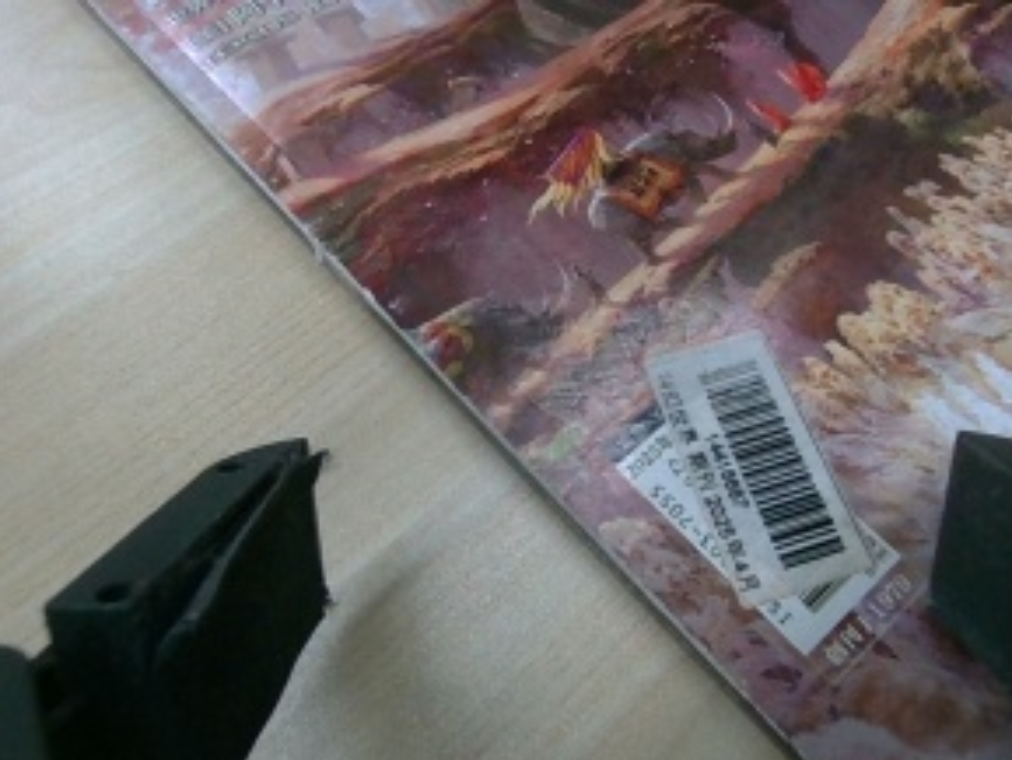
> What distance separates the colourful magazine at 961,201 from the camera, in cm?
Roughly 12.8 centimetres from the viewpoint.
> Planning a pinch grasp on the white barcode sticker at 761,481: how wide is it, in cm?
Roughly 1.9 centimetres.
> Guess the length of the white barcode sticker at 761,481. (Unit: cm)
I'd guess 3.9 centimetres.
